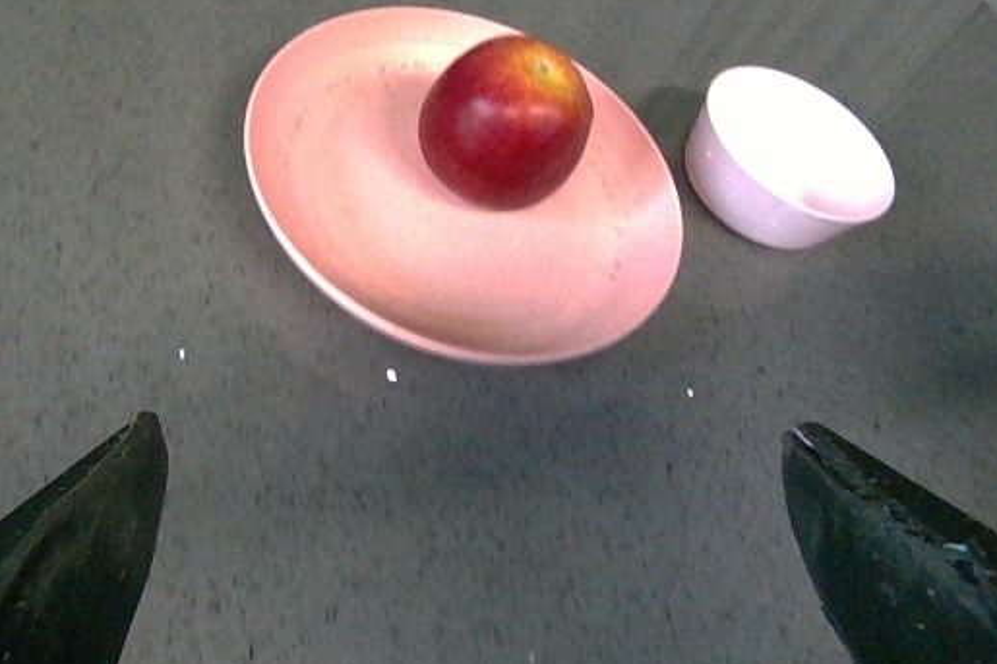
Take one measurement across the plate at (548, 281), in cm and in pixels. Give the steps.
Actual size ≈ 21.3 cm
Edge pixels: (262, 75), (659, 301)
Apparent size = √((659 - 262)² + (301 - 75)²) = 457 px
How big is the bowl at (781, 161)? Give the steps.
Actual size ≈ 10.9 cm
Edge pixels: (697, 119), (884, 213)
Apparent size = √((884 - 697)² + (213 - 119)²) = 209 px
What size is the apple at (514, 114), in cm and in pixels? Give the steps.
Actual size ≈ 8.2 cm
Edge pixels: (446, 183), (570, 59)
Apparent size = √((570 - 446)² + (183 - 59)²) = 175 px
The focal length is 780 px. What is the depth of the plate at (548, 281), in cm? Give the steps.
Distance from the camera = focal length · actual size / apparent size = 780 · 21.3 / 457 = 36.4 cm
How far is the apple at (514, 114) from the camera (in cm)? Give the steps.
Distance from the camera = focal length · actual size / apparent size = 780 · 8.2 / 175 = 36.5 cm
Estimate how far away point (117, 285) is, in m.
0.309
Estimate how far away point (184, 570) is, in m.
0.257
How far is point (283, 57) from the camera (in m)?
0.378
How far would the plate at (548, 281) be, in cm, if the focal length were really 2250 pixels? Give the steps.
Distance from the camera = focal length · actual size / apparent size = 2250 · 21.3 / 457 = 104.9 cm
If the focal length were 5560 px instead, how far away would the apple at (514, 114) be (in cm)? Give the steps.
Distance from the camera = focal length · actual size / apparent size = 5560 · 8.2 / 175 = 260.5 cm
